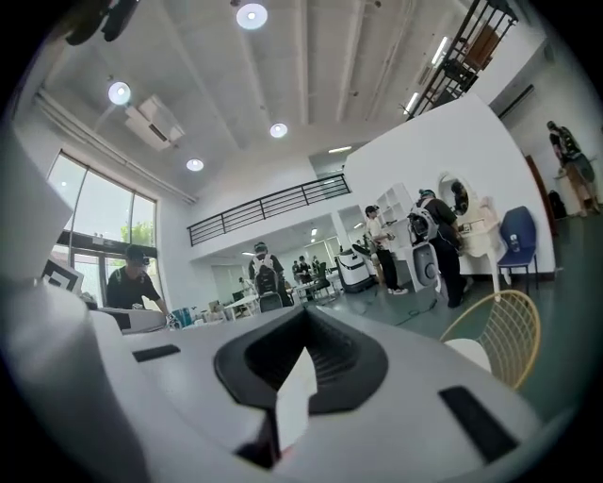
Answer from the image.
**i need the depth for the surface at x=228, y=118
I need it in metres. No need to be exact.**
3.5 m.

**i need the depth for the surface at x=292, y=152
I need it in metres. No need to be exact.**
4.9 m.

**i need the depth for the surface at x=427, y=201
I need it in metres. No need to be exact.**
1.2 m.

**i need the depth for the surface at x=353, y=166
I need it in metres. No need to be exact.**
3.7 m.

**i need the depth for the surface at x=361, y=131
I need it in metres. No need to be exact.**
4.9 m.

**i need the depth for the surface at x=202, y=249
I need it in metres. No need to be exact.**
4.3 m.

**How far is the surface at x=353, y=166 located from the surface at x=228, y=118 in metres? No need to be exact.**
4.3 m.

**Give the depth of the surface at x=196, y=189 relative to the camera. I need it in metres. No need to be exact.**
4.8 m.

